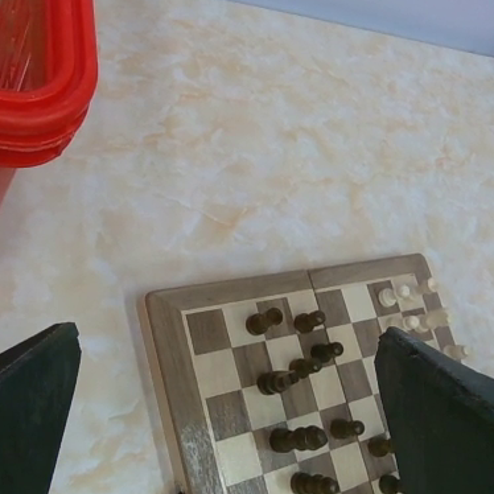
range to the dark pawn at pixel (303, 439) from gripper tips ... 21.8 cm
forward fingertip travel left to the board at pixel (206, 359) ... 11.2 cm
hand lateral shift for the board ... 1.2 cm left
